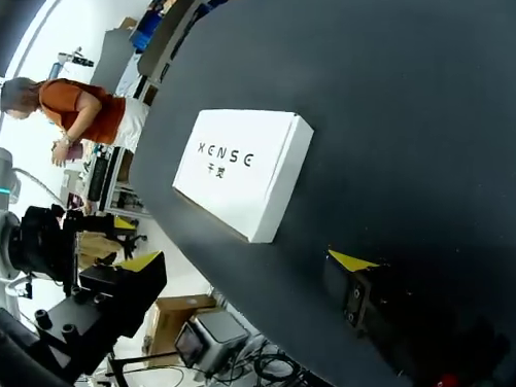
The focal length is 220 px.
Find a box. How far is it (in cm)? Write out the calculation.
Pixel: (244, 170)
Edges: (220, 219), (260, 110)
Span in pixels = sqrt((260 - 220)^2 + (219 - 110)^2) = 116 px
True span: about 13.5 cm
Depth = focal length * true span / span in pixels = 220 * 13.5 / 116 = 25.6 cm
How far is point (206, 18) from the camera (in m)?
0.629
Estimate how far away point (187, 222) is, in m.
0.362
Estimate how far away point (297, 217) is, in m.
0.225
